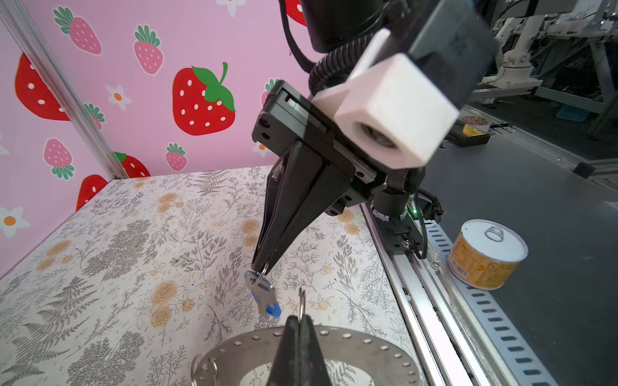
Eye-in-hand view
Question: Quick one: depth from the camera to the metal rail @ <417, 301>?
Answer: Somewhere near 31.5 centimeters.

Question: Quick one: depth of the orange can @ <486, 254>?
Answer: Somewhere near 28.9 centimeters.

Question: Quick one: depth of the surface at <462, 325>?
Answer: Somewhere near 28.6 centimeters.

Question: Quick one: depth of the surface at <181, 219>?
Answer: Somewhere near 49.6 centimeters.

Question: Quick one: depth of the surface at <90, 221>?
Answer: Somewhere near 51.7 centimeters.

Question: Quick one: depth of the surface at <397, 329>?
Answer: Somewhere near 29.1 centimeters.

